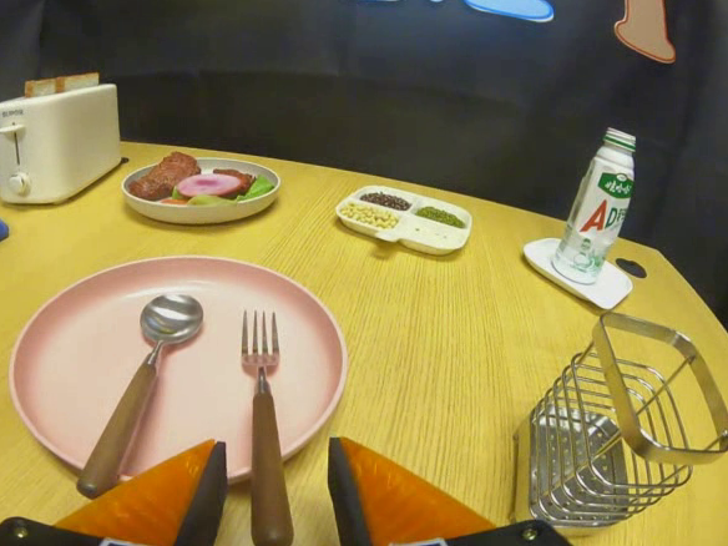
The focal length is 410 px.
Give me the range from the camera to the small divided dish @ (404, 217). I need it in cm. 52
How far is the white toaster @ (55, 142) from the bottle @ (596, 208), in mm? 669
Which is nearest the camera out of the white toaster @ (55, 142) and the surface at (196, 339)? surface at (196, 339)
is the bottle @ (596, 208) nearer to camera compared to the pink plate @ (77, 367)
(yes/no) no
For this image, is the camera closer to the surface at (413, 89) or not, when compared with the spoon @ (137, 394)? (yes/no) no
